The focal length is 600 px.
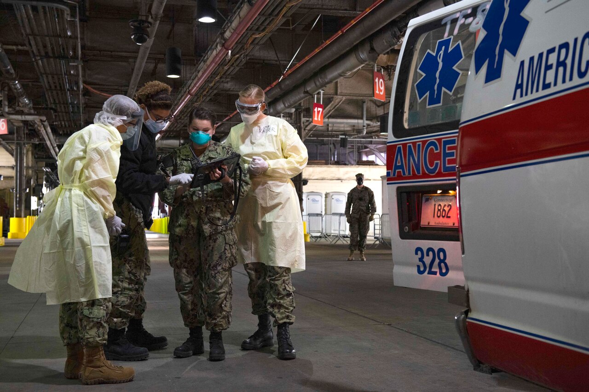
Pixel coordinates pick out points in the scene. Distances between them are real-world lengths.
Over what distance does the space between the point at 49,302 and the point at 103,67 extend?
1442 cm

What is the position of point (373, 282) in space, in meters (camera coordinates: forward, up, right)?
(8.71, -1.26, 1.16)

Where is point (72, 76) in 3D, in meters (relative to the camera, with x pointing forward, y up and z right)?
(14.20, 2.86, -5.27)

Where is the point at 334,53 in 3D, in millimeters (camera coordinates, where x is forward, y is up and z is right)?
(11750, 2817, 793)

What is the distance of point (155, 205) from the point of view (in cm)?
4762

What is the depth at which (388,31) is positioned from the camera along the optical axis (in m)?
10.5

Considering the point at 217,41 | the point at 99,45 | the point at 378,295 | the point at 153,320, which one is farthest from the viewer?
the point at 99,45

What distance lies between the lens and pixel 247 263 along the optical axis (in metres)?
4.29

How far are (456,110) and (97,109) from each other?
66.2ft

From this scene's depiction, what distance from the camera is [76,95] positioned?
16641 mm

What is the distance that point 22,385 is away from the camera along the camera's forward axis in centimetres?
339

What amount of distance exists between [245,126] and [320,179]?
27.1 meters

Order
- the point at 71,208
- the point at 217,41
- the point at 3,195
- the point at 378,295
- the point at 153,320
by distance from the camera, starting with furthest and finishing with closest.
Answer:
the point at 3,195, the point at 217,41, the point at 378,295, the point at 153,320, the point at 71,208

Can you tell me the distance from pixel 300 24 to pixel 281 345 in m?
11.5

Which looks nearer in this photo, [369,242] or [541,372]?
[541,372]

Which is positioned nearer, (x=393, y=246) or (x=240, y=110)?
(x=393, y=246)

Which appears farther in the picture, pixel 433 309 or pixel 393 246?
pixel 433 309

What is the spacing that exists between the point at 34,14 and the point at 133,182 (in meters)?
8.42

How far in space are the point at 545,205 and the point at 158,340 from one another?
330 centimetres

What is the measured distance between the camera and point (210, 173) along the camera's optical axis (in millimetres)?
3902

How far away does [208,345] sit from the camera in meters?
4.46

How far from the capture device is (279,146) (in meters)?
4.29

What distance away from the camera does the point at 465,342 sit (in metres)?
2.09
